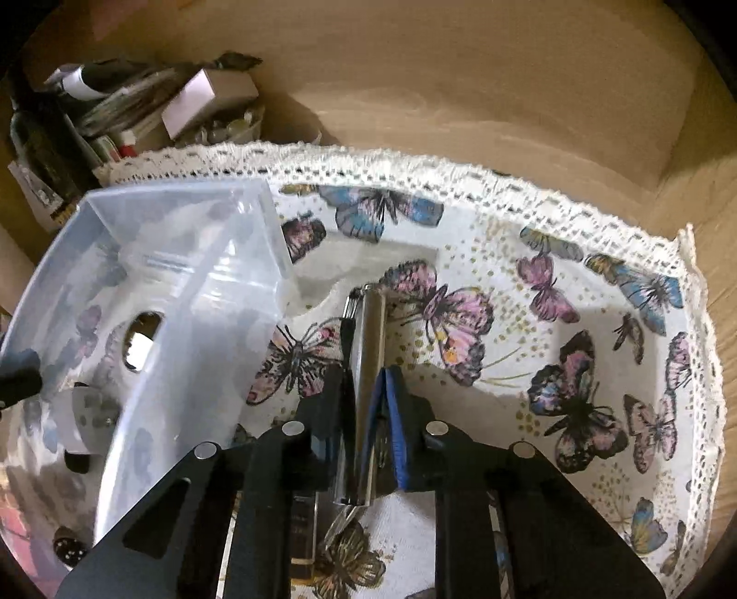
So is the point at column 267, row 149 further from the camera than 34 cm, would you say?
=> Nope
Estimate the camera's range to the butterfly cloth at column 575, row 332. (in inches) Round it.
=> 5 in
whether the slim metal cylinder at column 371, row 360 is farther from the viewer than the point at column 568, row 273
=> Nope
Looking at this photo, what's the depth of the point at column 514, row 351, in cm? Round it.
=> 14 cm
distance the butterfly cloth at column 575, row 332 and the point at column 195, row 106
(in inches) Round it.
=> 13 in
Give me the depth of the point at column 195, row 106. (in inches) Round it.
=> 7 in
